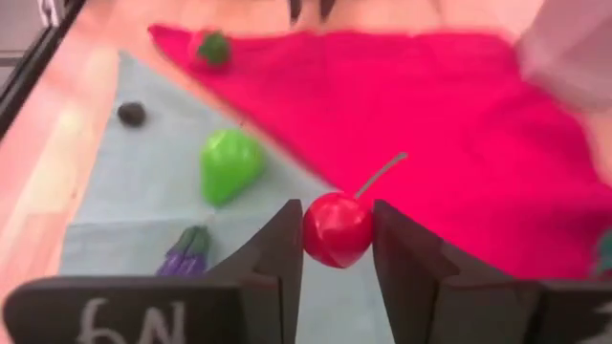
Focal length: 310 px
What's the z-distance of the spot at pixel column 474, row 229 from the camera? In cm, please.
24.4 centimeters
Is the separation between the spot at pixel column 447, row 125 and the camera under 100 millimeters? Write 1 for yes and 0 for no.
0
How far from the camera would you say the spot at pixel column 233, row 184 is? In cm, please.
24.4 centimeters
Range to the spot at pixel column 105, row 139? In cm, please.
29.5 centimeters
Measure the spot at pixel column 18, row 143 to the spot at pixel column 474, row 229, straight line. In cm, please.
42.0 centimeters
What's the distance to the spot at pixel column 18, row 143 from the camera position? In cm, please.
29.6 centimeters
